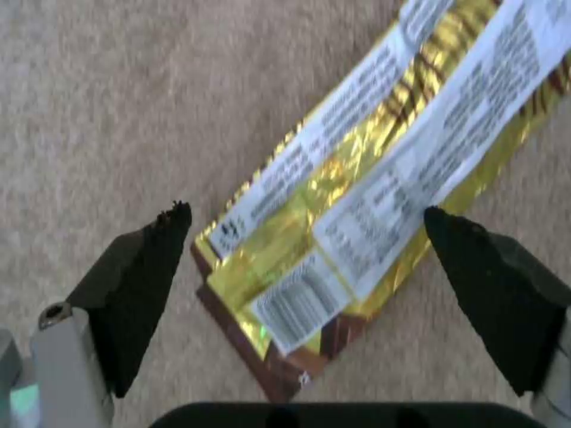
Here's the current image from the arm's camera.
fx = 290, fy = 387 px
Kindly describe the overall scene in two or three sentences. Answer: The photograph looks down on a beige, carpet-like surface on which a shiny gold and brown wrapper lies diagonally. The wrapper bears white panels of blurred printed text and a barcode near one end. Two black gripper fingers with grey mounts extend into view from the left and right sides.
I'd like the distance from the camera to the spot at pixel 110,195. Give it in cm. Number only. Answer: 16.6
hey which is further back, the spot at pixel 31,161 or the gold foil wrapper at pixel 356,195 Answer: spot at pixel 31,161
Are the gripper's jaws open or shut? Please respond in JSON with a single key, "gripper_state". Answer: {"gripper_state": "open"}
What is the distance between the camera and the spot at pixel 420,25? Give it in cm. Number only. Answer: 12.6
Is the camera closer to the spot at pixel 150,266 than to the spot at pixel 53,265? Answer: yes
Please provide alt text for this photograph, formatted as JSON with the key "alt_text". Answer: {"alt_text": "A shiny gold and brown wrapper with white printed panels and a barcode lies on a beige surface between two black gripper fingers."}
